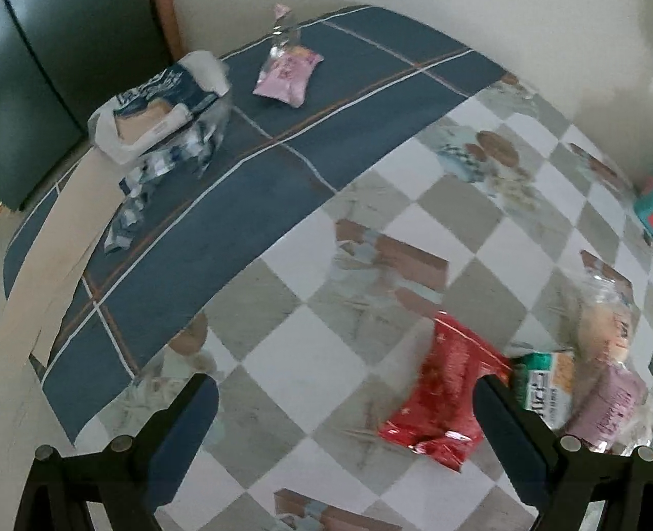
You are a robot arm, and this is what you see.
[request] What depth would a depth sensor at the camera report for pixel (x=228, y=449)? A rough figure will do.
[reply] It's roughly 18 cm from the lens.
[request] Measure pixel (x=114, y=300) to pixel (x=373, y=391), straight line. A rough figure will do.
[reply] approx 22 cm
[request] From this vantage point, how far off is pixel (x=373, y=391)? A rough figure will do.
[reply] The camera is 19 cm from pixel (x=373, y=391).
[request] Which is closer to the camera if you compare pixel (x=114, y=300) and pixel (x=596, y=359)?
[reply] Pretty sure it's pixel (x=596, y=359).
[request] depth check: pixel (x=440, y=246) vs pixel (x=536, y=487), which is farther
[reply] Pixel (x=440, y=246), it's more distant.
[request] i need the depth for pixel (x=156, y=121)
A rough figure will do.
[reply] It's 25 cm away.
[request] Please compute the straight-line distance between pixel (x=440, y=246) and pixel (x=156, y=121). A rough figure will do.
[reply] It's about 29 cm.
